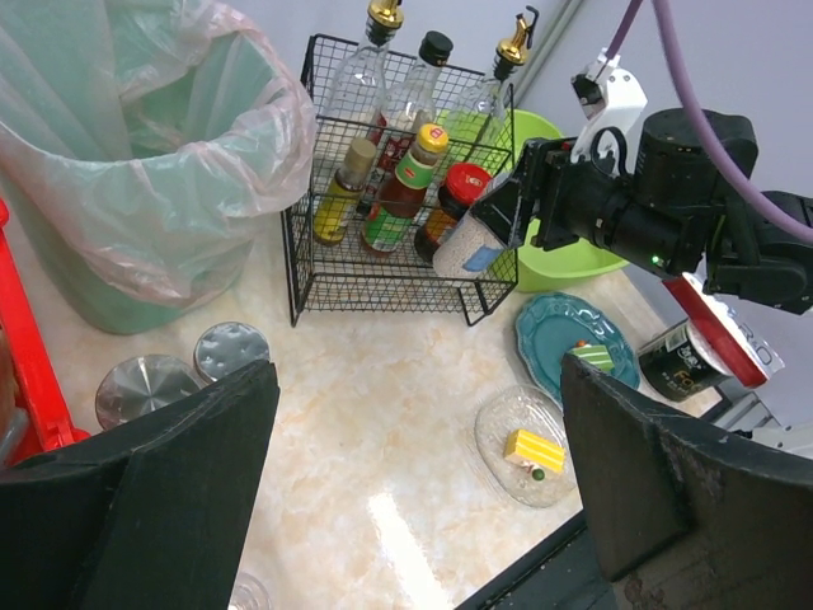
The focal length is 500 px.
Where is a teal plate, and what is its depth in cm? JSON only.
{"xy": [554, 320], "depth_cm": 74.6}
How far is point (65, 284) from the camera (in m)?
0.465
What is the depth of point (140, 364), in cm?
35.7
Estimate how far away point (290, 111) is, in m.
0.398
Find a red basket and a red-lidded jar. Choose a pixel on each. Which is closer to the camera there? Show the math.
Red basket: pixel (52, 431), depth ≈ 24.2 cm
Red-lidded jar: pixel (466, 178), depth ≈ 58.9 cm
Compare the depths: 24.2 < 58.9
Answer: red basket
